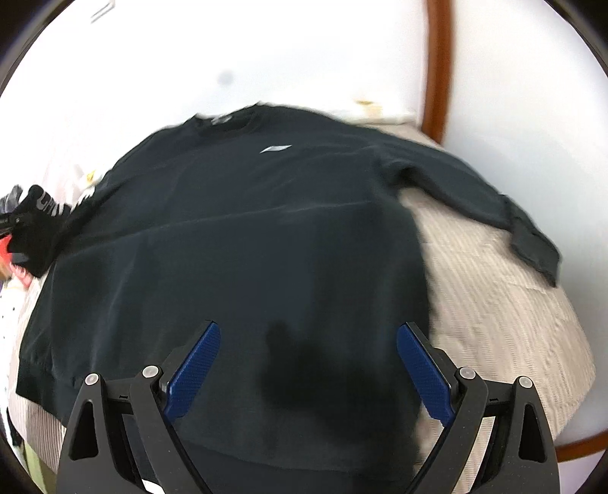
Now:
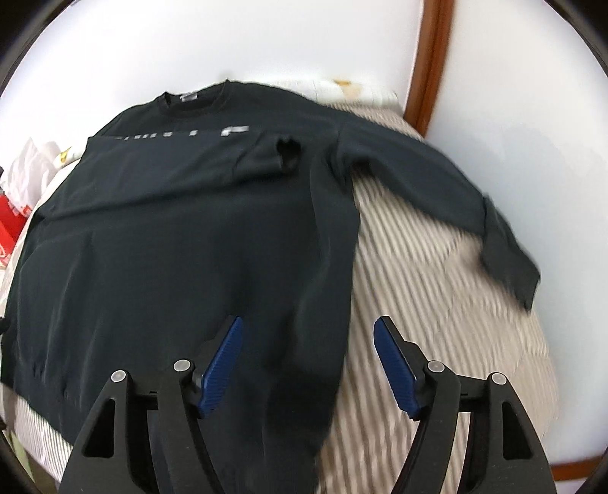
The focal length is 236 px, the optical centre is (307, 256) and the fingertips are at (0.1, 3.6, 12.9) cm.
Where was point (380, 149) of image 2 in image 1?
[415, 161]
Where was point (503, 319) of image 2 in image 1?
[535, 296]
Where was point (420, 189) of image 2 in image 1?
[452, 194]
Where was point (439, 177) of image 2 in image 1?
[465, 184]
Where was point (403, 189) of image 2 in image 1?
[439, 196]
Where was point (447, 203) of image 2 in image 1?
[477, 203]
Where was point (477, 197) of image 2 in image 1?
[497, 195]
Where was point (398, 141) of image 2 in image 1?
[425, 153]
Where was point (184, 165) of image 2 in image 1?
[228, 182]
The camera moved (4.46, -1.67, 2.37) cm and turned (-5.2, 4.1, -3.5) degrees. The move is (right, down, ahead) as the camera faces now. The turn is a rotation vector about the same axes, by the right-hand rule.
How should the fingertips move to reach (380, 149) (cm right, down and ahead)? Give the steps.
Match in image 1: (415, 161)
Lens distortion: too large to triangulate
Depth by eye ≈ 24.3 cm
Right of the camera ≈ 8.5 cm
Down from the camera ≈ -12.3 cm
From the fingertips = (right, down, depth) - fingertips = (8.5, -12.3, 24.3) - (0.1, 3.6, 12.9) = (8.4, -15.9, 11.4) cm
Would the fingertips close on that exact spot? no
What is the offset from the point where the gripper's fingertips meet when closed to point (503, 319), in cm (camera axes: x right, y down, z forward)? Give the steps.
Match in image 1: (535, 296)
Lens distortion: too large to triangulate
Depth by eye ≈ 15.2 cm
Right of the camera ≈ 17.7 cm
Down from the camera ≈ 5.7 cm
From the fingertips = (right, down, depth) - fingertips = (17.7, 5.7, 15.2) - (0.1, 3.6, 12.9) = (17.6, 2.1, 2.3) cm
Would the fingertips close on that exact spot? no
